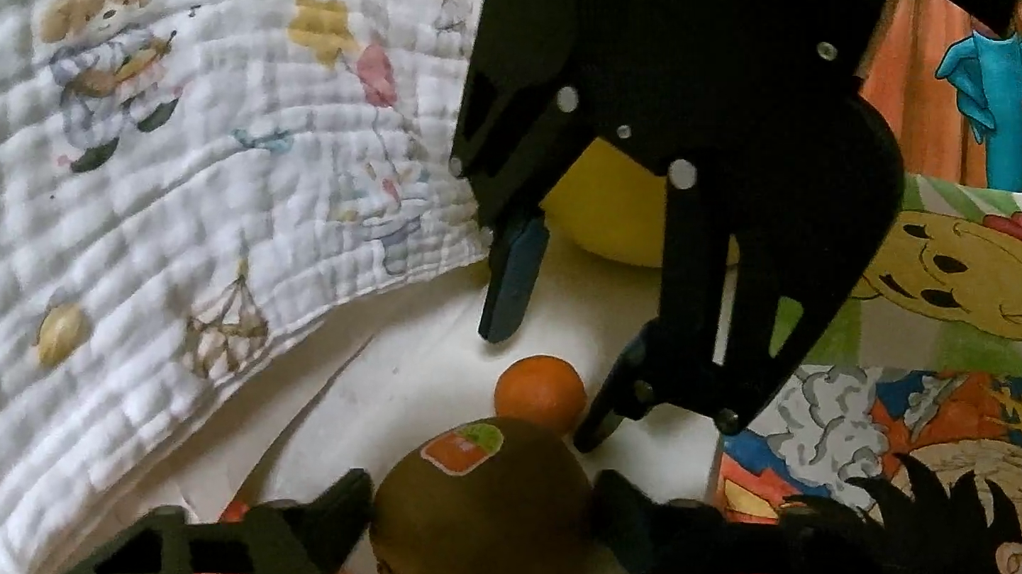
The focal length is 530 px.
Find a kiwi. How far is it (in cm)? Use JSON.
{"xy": [491, 540], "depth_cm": 12.1}
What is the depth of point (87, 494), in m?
0.100
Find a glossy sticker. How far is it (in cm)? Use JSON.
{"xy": [459, 450], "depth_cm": 13.5}
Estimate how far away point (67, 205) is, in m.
0.094
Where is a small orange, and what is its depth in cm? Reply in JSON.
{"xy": [538, 390], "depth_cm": 18.7}
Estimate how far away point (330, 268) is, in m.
0.169
